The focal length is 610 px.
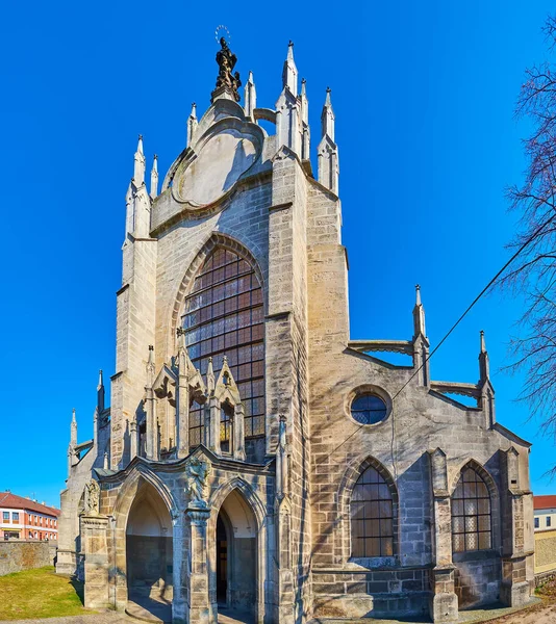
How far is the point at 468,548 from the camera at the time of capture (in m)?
17.9

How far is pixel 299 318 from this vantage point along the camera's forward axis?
1830 cm

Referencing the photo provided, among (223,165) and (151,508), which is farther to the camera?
(223,165)

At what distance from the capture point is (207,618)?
13625 millimetres

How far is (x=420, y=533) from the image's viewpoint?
17.1m

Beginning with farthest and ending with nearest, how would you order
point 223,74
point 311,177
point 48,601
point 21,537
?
point 21,537, point 223,74, point 311,177, point 48,601

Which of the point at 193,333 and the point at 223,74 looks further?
the point at 223,74

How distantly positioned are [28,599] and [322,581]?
25.9ft

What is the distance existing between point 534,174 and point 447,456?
12076mm

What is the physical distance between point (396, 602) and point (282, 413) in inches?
239

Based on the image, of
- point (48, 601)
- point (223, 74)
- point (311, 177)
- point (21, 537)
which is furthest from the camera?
point (21, 537)

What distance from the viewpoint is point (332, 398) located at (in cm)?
1858

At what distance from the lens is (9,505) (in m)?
62.7

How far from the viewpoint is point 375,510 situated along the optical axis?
17.7 m

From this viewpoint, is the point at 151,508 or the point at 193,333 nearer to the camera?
the point at 151,508

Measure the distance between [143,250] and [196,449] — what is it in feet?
33.7

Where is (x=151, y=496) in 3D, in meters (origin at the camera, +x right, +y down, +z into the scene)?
(-3.60, 5.26, 17.45)

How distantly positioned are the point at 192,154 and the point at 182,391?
11330 millimetres

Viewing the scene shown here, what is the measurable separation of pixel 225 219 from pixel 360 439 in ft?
28.6

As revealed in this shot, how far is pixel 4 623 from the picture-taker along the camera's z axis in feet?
45.4

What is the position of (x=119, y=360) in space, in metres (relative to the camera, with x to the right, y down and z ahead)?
(-5.48, 1.67, 21.17)

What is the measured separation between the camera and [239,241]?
67.2 ft

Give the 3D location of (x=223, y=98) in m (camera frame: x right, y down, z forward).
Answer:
(-2.15, -8.43, 24.16)
